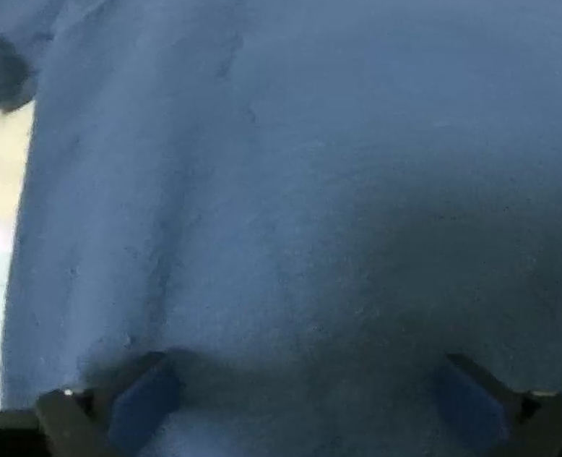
The 3D distance between the blue sweater at (331, 79) and the surface at (44, 197) comes to 4.6 inches.
The camera is separated from the blue sweater at (331, 79) by 8.0 inches.
The distance of the surface at (8, 57) from the surface at (512, 123) is about 8.7 inches.
Comparing how far the surface at (220, 44) and the surface at (512, 123) are from the camera, the nearer is the surface at (512, 123).
The estimated depth of the surface at (8, 57) from the camera is 8.7 inches.
